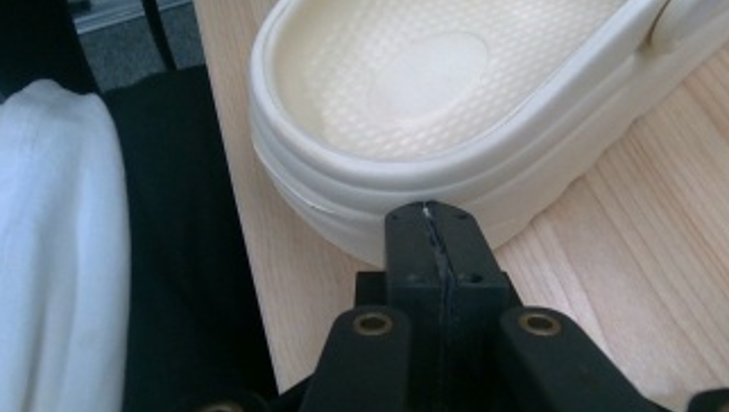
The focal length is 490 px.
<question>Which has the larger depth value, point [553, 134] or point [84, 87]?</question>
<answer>point [84, 87]</answer>
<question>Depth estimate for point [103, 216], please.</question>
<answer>9.1 in</answer>
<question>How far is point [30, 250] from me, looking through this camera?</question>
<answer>8.3 in</answer>
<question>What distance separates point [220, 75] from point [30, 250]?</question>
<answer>4.5 in</answer>
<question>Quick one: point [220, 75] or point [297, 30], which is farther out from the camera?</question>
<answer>point [220, 75]</answer>
